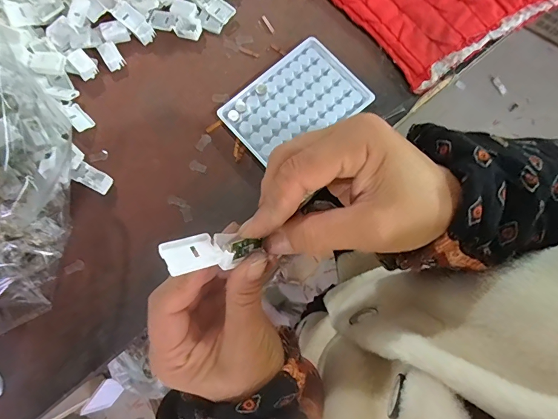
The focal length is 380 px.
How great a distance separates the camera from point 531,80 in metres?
1.186

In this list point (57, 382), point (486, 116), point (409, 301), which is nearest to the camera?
point (409, 301)

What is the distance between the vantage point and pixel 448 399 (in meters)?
0.170

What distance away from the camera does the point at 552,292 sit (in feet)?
0.659

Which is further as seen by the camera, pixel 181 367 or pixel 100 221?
pixel 100 221

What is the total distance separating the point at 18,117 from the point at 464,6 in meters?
0.444

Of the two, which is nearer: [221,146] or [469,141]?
[469,141]

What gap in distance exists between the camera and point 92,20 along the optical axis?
0.380 meters

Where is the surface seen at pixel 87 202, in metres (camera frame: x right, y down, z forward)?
(-0.179, -0.007, 0.357)

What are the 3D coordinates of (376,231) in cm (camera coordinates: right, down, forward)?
(4.9, 1.1, 19.3)

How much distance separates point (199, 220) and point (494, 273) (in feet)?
0.803

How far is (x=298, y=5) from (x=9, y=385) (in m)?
0.458

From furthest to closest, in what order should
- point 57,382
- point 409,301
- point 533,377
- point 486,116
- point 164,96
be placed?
1. point 486,116
2. point 164,96
3. point 57,382
4. point 409,301
5. point 533,377

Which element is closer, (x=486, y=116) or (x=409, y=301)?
(x=409, y=301)

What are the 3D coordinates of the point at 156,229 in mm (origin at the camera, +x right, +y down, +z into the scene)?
(-115, 18, 357)

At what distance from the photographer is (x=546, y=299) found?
199 millimetres

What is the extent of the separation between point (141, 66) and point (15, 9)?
0.122m

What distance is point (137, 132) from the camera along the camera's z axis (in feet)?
1.245

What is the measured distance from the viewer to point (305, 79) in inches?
15.28

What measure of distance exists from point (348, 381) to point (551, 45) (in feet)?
4.584

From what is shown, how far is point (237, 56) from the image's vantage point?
0.396m

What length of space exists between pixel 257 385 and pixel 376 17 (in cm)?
36.8

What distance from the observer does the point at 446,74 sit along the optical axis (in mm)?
391
